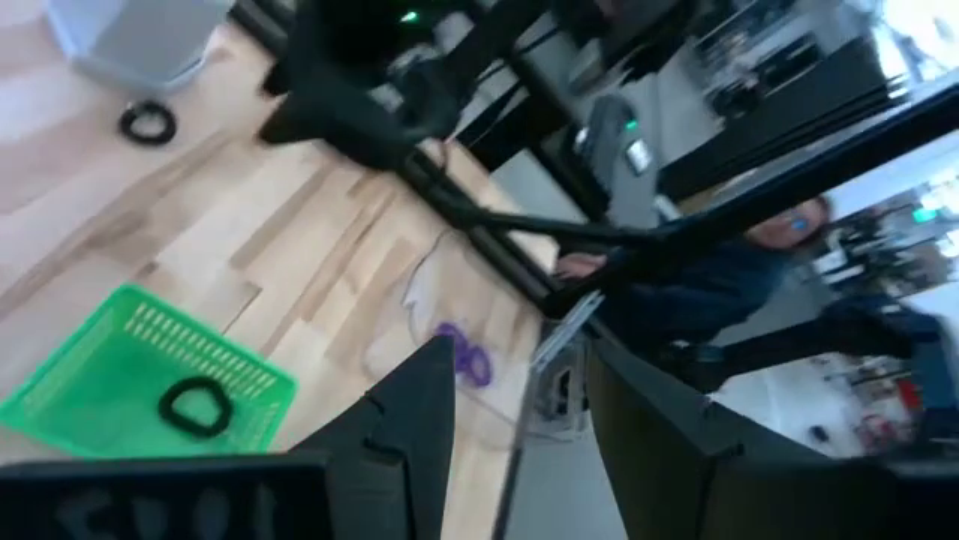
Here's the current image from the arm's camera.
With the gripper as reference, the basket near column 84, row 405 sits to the left.
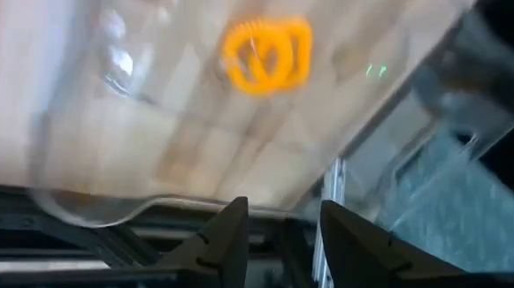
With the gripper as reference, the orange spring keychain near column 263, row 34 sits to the left.
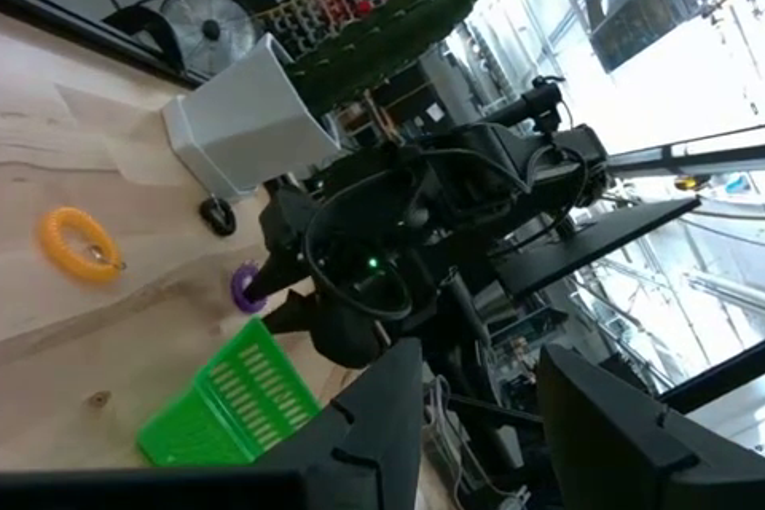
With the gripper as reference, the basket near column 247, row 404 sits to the left.
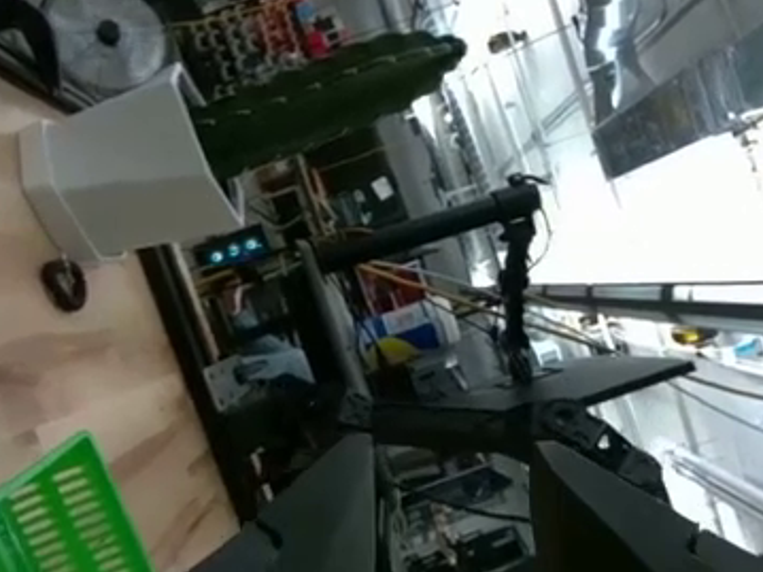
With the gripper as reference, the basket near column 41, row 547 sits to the left.
